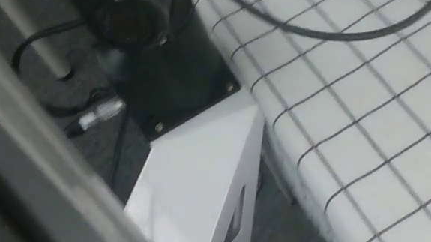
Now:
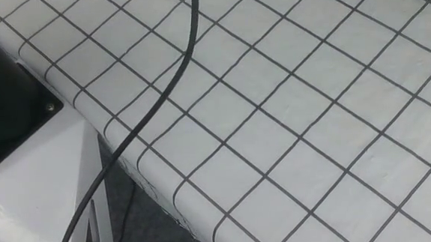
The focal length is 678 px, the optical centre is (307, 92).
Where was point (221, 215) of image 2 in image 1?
[370, 235]
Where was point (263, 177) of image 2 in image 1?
[420, 207]
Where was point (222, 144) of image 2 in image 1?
[386, 163]
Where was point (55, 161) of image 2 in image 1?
[224, 137]
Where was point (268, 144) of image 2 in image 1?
out of view
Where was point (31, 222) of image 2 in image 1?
[191, 189]
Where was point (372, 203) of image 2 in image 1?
out of view
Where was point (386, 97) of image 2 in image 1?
out of view
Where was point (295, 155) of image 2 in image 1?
out of view
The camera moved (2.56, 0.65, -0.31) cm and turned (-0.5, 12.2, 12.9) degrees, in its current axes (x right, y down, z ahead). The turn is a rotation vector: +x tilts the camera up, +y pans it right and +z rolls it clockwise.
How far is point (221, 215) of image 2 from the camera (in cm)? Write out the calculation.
In image 1: (370, 235)
Lens distortion: small
Without the rotation = (370, 235) rotated by (0.5, -12.2, -12.9) degrees = (256, 227)
Disparity in x = 256 - 221 = 35 px
Pixels from centre = 256 - 307 = -51 px
Depth = (focal length * move right - pixels from centre * move ahead) / disparity = (678 * 2.56 - (-51) * (-0.31)) / 35 = (1735.68 - 15.81) / 35 = 1719.87 / 35 = 49.1 cm
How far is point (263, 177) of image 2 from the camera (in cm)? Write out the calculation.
In image 1: (420, 207)
Lens distortion: small
Without the rotation = (420, 207) rotated by (0.5, -12.2, -12.9) degrees = (297, 188)
Disparity in x = 297 - 263 = 34 px
Pixels from centre = 297 - 307 = -10 px
Depth = (focal length * move right - pixels from centre * move ahead) / disparity = (678 * 2.56 - (-10) * (-0.31)) / 34 = (1735.68 - 3.1) / 34 = 1732.58 / 34 = 51.0 cm
